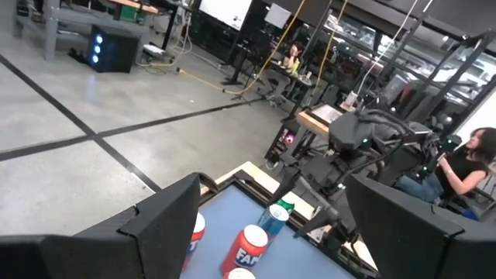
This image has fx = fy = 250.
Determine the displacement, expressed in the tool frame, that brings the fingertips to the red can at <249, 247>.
left by 0.6 in, then down by 12.3 in, then forward by 11.8 in
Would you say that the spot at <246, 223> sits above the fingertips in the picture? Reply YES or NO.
NO
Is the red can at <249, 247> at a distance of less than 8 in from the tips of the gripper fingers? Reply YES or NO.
NO
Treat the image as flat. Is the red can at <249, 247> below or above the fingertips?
below
